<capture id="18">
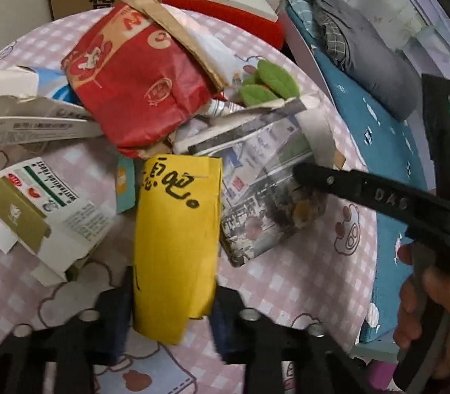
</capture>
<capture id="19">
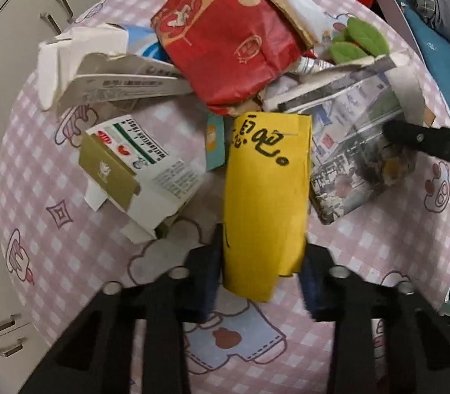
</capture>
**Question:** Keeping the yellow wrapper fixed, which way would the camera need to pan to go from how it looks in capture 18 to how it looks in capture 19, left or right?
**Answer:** left

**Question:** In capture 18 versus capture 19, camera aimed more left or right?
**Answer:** right

